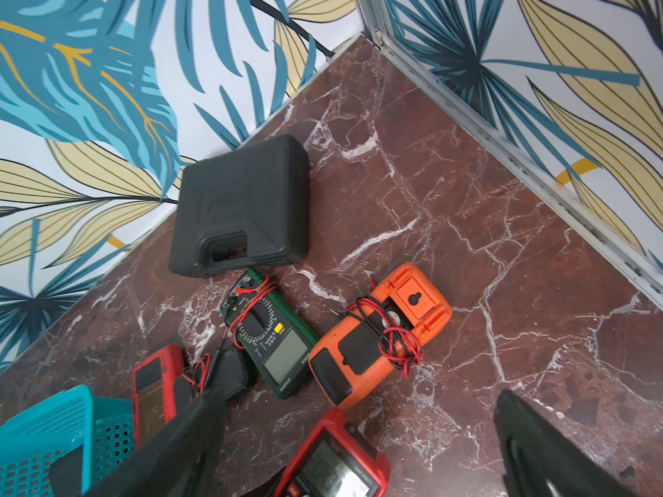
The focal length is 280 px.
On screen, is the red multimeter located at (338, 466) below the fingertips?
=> yes
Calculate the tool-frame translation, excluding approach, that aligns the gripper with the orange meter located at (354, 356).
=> left by 2 mm; down by 162 mm
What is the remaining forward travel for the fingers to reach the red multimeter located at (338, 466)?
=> ~82 mm
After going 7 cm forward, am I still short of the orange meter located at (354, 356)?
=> yes
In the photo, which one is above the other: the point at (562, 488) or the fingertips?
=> the fingertips
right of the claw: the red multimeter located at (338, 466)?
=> no
